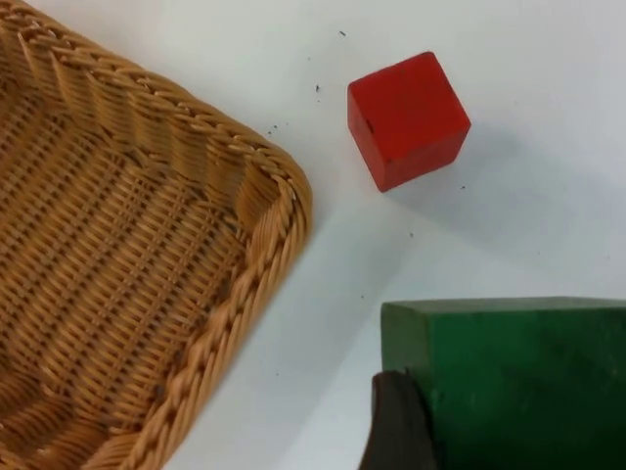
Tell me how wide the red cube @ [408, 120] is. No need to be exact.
About 6cm, judging by the image.
